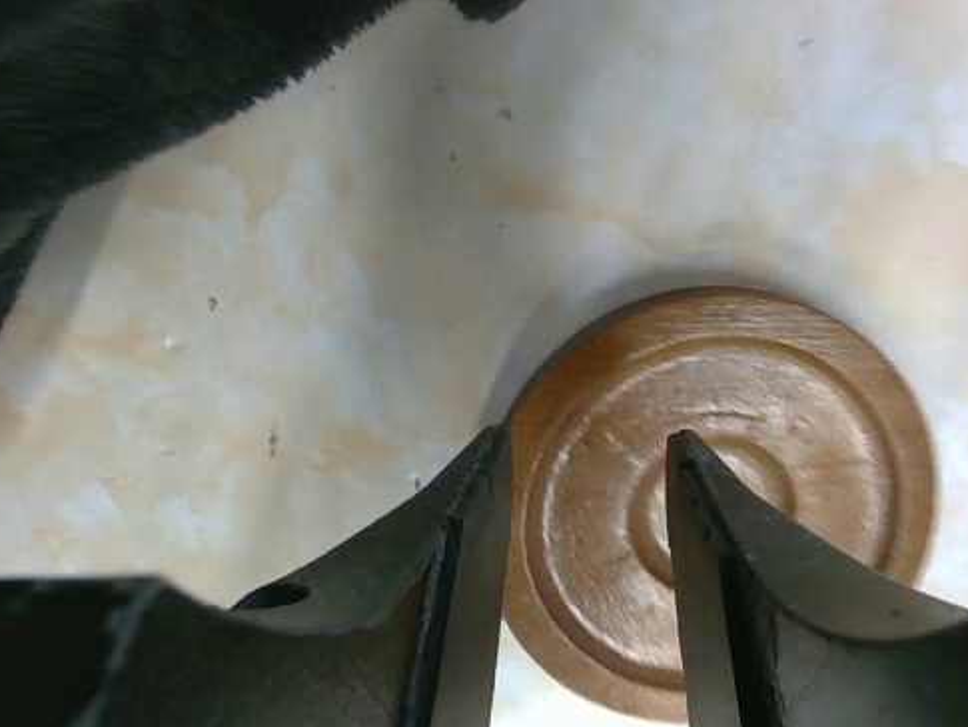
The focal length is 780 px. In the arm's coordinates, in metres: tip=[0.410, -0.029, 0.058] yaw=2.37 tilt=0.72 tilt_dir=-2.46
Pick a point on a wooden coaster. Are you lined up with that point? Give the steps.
Wooden coaster: pixel (799, 404)
Going straight down, the gripper lands at: (578, 417)
Offset right in the image ~ 0.052 m
Offset up in the image ~ 0.001 m
Image right, in the arm's axes = (cos(yaw), sin(yaw)) = (cos(2.37), sin(2.37)) = (-0.717, 0.697)
Image up, in the arm's axes = (-sin(yaw), cos(yaw)) = (-0.697, -0.717)
Move = offset right * image right + offset up * image up = 0.052 * (-0.717, 0.697) + 0.001 * (-0.697, -0.717) = (-0.038, 0.036) m
Target = tip + move = (0.410, -0.029) + (-0.038, 0.036) = (0.372, 0.007) m
Length of the move = sqrt((-0.038)**2 + 0.036**2) = 0.052 m
Lined up (within 0.02 m)? 0.052 >= 0.02, so no
